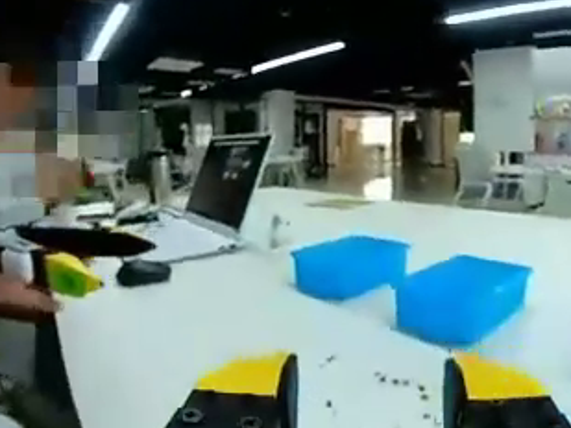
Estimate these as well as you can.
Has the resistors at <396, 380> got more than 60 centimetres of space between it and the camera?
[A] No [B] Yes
A

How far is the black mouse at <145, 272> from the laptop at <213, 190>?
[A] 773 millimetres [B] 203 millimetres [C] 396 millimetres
C

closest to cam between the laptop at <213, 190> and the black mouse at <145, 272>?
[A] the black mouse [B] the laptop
A

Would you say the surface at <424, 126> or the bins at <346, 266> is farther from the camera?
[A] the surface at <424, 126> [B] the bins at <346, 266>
A

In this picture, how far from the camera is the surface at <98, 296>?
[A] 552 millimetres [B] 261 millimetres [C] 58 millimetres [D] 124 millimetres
A

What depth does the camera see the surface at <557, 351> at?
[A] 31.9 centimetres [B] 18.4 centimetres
A

